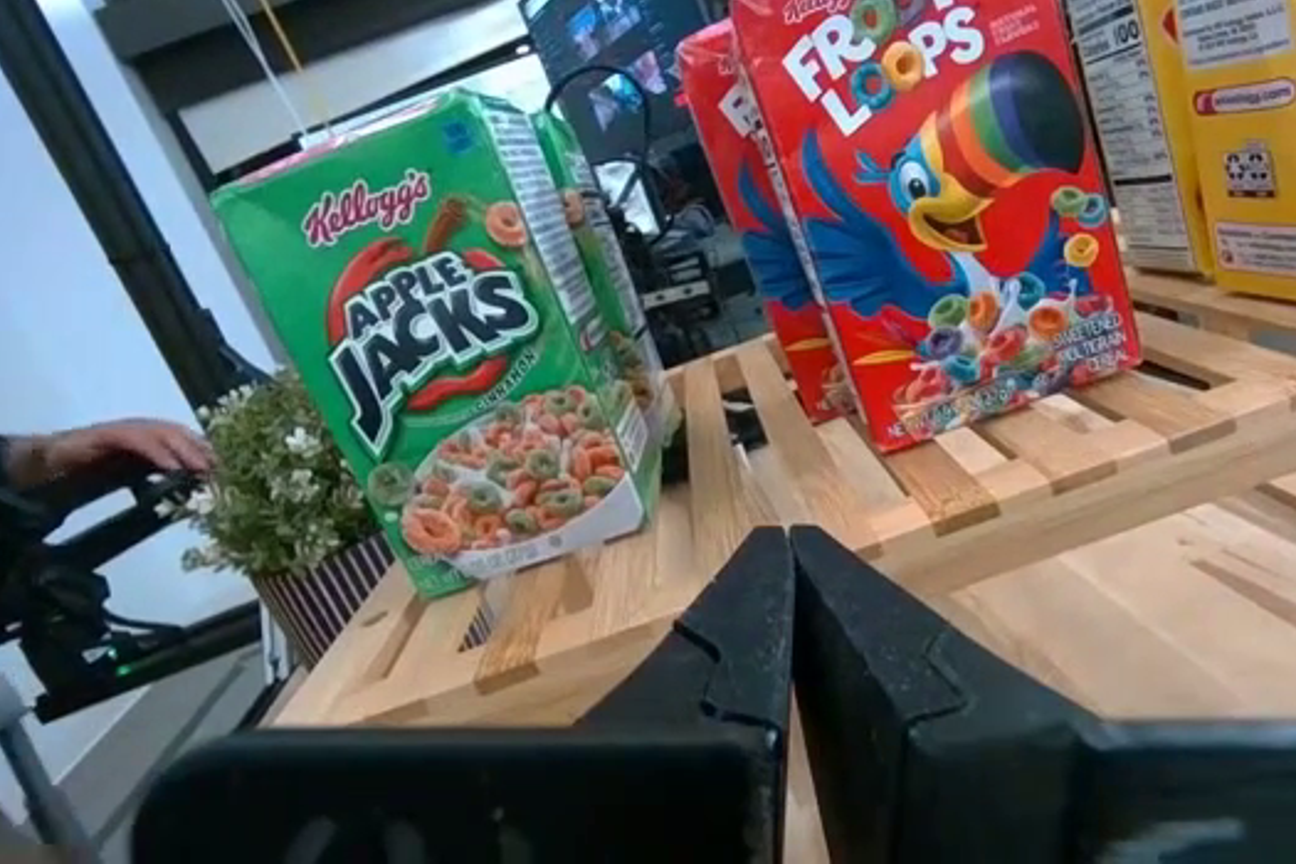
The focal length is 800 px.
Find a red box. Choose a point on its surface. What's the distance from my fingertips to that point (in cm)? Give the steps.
Where the fingertips would meet: at (795, 555), depth ≈ 10.9 cm
Red box: at (939, 198), depth ≈ 19.8 cm
Forward = object depth − fingertip depth = 19.8 − 10.9 = 8.9 cm
Right of the fingertips ≈ 4.4 cm
Down from the fingertips ≈ -7.3 cm
Distance = √(forward² + right² + down²) = √(8.9² + 4.4² + (-7.3)²) = 12.3 cm
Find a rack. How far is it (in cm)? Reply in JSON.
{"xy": [734, 490], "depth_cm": 23.5}
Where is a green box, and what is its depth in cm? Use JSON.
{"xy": [470, 346], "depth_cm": 20.9}
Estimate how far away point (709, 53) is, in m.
0.231
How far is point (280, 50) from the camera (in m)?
3.949
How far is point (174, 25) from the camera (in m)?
3.754
